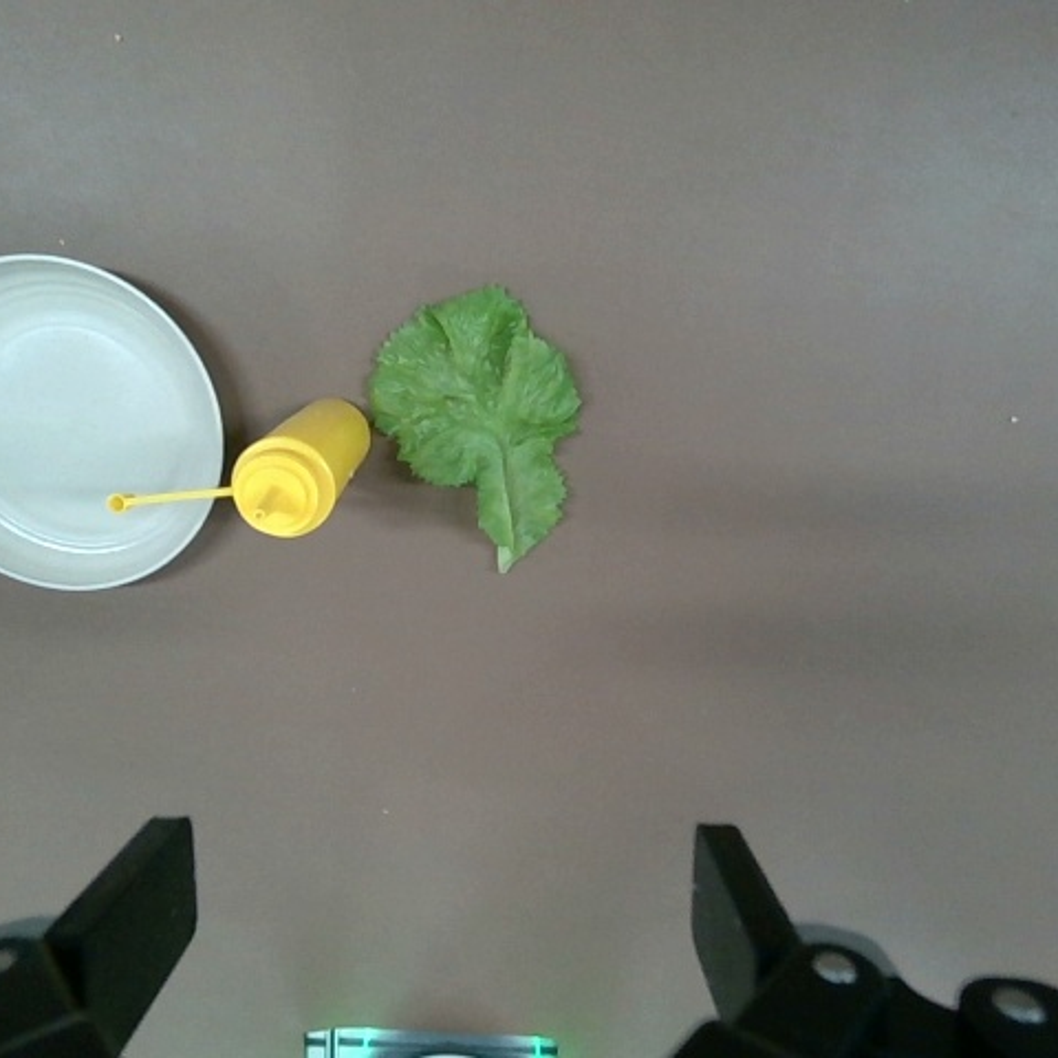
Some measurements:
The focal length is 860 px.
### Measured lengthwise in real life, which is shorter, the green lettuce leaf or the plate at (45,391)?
The green lettuce leaf.

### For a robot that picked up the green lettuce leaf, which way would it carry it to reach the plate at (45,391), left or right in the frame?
Left.

